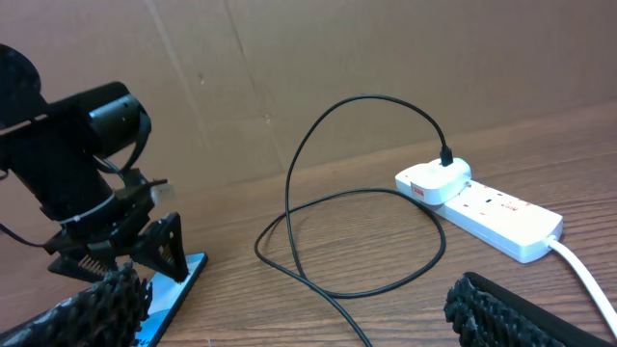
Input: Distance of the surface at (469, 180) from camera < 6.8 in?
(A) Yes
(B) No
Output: (B)
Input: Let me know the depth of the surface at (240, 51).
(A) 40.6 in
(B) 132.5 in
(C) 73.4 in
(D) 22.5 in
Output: (D)
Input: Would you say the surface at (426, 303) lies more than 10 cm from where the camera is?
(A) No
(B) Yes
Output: (B)
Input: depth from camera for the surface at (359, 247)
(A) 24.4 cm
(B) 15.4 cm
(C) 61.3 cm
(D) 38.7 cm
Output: (D)
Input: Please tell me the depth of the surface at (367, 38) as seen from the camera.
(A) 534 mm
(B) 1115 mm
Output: (A)
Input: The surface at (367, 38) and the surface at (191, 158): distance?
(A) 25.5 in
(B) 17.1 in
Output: (B)
